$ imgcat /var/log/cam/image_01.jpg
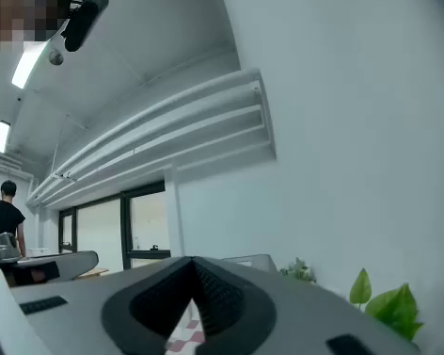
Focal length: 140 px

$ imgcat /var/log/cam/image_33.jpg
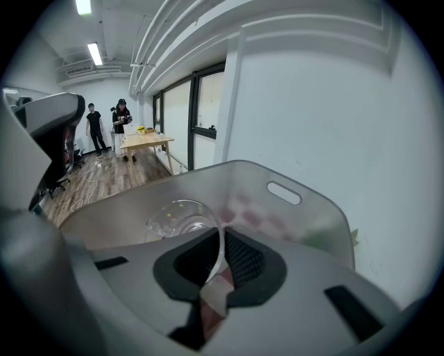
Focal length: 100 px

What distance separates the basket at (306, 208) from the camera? 0.2 m.
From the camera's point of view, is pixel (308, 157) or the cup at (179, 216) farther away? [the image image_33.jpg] Pixel (308, 157).
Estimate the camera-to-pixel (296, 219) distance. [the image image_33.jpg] 0.2 m.
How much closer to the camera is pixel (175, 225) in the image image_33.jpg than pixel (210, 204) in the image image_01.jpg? 1.1 m.
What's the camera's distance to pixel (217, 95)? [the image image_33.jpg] 1.0 m.
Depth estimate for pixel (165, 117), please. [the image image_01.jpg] 1.2 m.
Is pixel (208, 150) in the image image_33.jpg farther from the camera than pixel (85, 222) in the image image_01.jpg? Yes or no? No.
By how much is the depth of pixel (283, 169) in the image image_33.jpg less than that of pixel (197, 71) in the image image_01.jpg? 1.1 m.
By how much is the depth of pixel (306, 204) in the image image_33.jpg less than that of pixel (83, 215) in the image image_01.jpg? 1.5 m.
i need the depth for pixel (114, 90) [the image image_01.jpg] 1.7 m.
